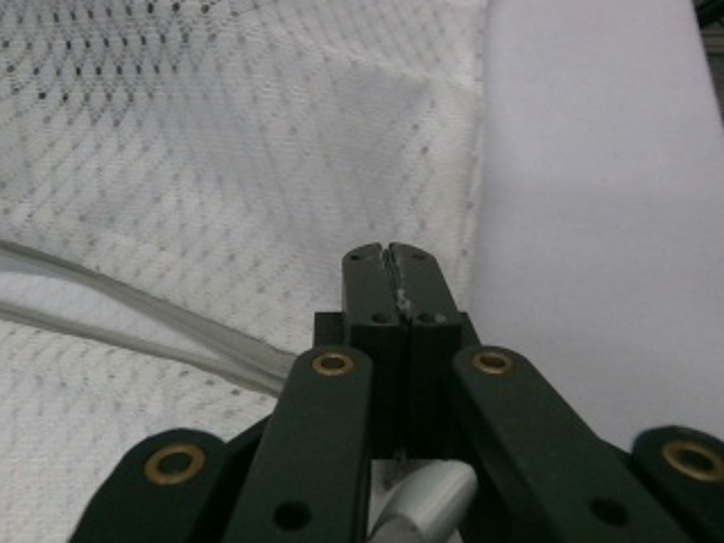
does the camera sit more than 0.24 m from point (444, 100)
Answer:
no
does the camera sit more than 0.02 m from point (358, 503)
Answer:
yes
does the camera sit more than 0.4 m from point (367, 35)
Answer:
no
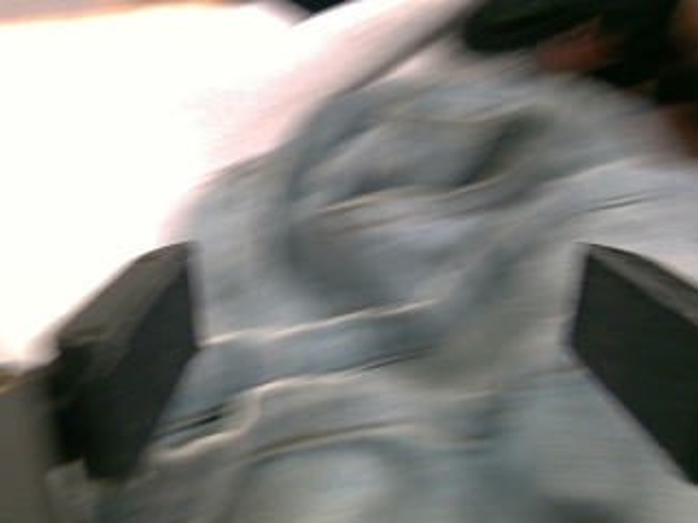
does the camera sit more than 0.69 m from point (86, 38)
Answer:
no
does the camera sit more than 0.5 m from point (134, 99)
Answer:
no
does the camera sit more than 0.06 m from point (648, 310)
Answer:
yes
